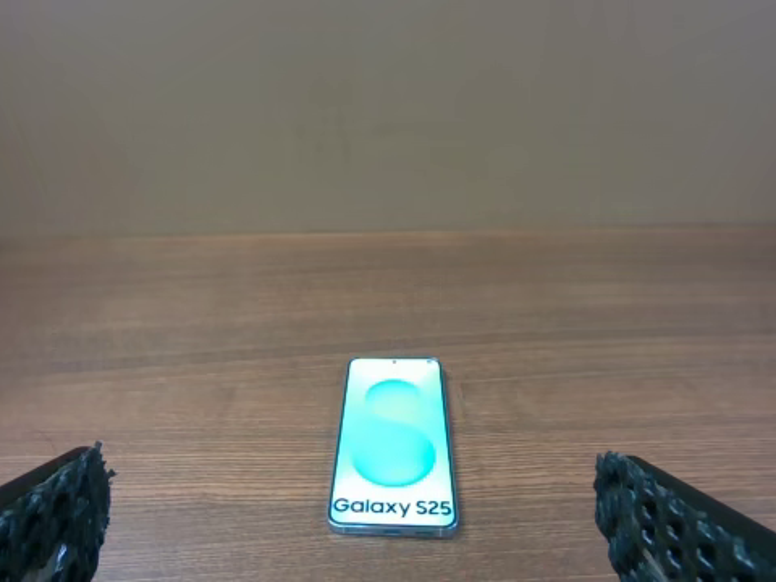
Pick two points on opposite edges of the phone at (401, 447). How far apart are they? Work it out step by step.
Real span ≈ 6.9 cm
Edge pixels: (337, 447), (450, 447)
Span in pixels = 450 − 337 = 113 px
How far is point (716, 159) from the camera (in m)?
0.597
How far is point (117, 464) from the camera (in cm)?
31.9
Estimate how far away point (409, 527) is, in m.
0.273
